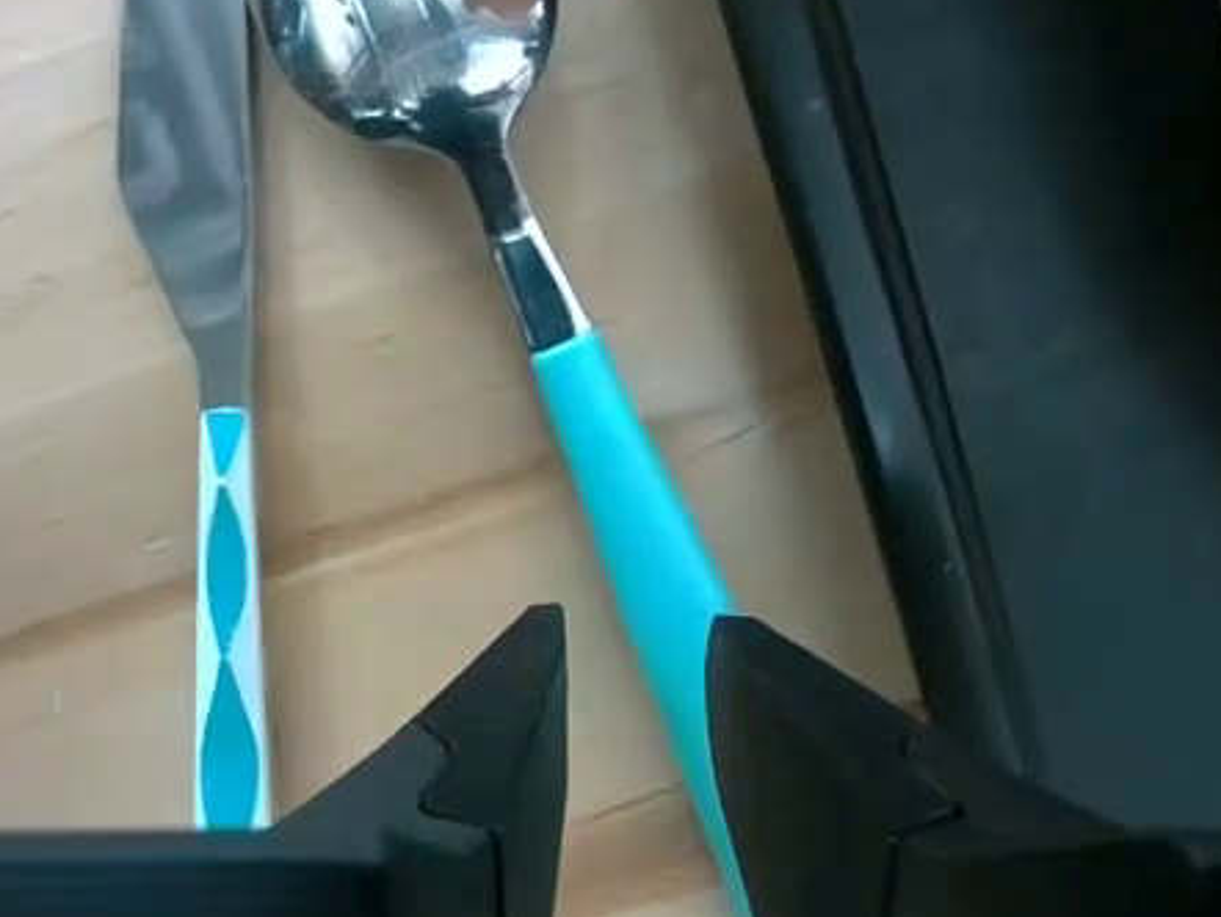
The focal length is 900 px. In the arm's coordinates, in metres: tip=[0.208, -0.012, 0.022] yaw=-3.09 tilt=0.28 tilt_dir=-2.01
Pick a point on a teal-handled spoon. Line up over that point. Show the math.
Teal-handled spoon: pixel (617, 509)
Going straight down, the gripper lands at: (611, 608)
Gap right in the image: about 0.001 m
Gap up in the image: about 0.015 m
Image right, in the arm's axes = (cos(yaw), sin(yaw)) = (cos(-3.09), sin(-3.09)) = (-0.999, -0.052)
Image up, in the arm's axes = (-sin(yaw), cos(yaw)) = (0.052, -0.999)
Move = gap right * image right + gap up * image up = 0.001 * (-0.999, -0.052) + 0.015 * (0.052, -0.999) = (0.000, -0.015) m
Target = tip + move = (0.208, -0.012) + (0.000, -0.015) = (0.208, -0.027) m
Length of the move = sqrt(0.000^2 + (-0.015)^2) = 0.015 m
Lined up before moving (within 0.02 m)? 0.015 < 0.02, so yes
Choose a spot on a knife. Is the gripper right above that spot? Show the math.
Knife: pixel (219, 399)
Going straight down, the gripper lands at: (611, 608)
Gap right in the image: about -0.055 m
Gap up in the image: about 0.030 m
Image right, in the arm's axes = (cos(yaw), sin(yaw)) = (cos(-3.09), sin(-3.09)) = (-0.999, -0.052)
Image up, in the arm's axes = (-sin(yaw), cos(yaw)) = (0.052, -0.999)
Move = gap right * image right + gap up * image up = -0.055 * (-0.999, -0.052) + 0.030 * (0.052, -0.999) = (0.057, -0.027) m
Target = tip + move = (0.208, -0.012) + (0.057, -0.027) = (0.265, -0.039) m
Length of the move = sqrt(0.057^2 + (-0.027)^2) = 0.063 m
Lined up (within 0.02 m)? 0.063 >= 0.02, so no
